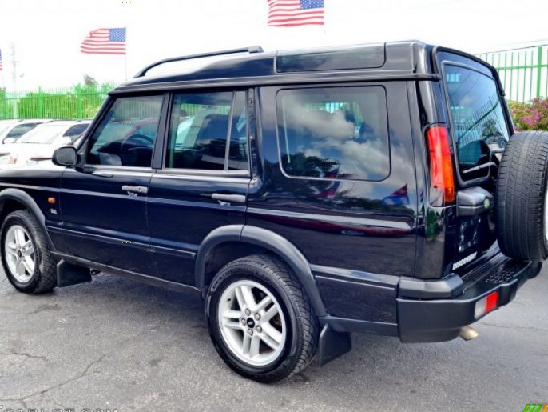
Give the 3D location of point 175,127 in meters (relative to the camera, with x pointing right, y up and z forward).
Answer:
(-0.66, 0.53, 3.84)

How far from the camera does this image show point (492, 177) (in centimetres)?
340

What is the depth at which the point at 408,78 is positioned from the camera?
2.82 metres

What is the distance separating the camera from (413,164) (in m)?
2.80

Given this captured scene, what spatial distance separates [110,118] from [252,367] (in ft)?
6.94

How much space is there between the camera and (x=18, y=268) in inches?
202

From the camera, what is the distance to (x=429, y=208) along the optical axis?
276 cm

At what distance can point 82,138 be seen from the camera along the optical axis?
4.42 metres

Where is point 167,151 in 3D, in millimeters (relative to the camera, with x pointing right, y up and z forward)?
(-721, 368, 3857)

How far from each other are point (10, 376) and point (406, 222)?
101 inches

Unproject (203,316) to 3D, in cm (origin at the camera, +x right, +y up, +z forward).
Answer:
(-57, -88, 457)

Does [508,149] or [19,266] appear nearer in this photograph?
[508,149]

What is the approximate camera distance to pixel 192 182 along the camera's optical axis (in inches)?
142

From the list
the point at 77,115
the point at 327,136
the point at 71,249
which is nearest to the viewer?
the point at 327,136

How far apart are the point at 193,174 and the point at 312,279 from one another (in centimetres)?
110

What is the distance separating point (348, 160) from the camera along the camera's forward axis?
3.01 meters

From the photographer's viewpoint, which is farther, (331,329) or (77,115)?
(77,115)

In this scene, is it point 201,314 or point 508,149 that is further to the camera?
point 201,314

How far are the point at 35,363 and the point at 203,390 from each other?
119 centimetres

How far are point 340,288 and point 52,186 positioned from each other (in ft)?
9.01

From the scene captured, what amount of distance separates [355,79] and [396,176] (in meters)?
0.56

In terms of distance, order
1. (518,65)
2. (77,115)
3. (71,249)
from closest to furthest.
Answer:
(71,249), (518,65), (77,115)

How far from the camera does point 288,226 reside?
3.18m
